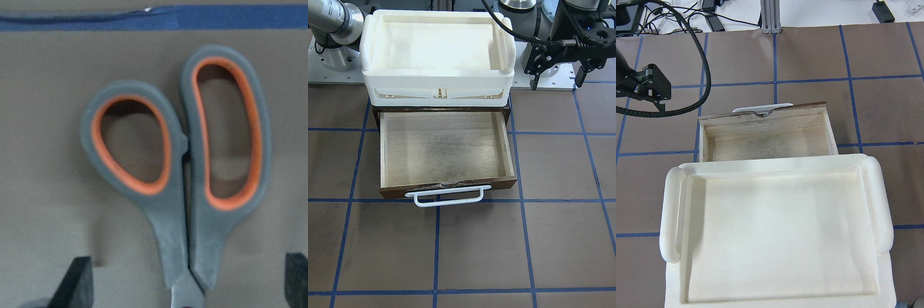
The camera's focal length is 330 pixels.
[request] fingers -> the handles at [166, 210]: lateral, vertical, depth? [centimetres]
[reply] Left by 1.0 centimeters, up by 3.0 centimeters, back by 1.3 centimeters.
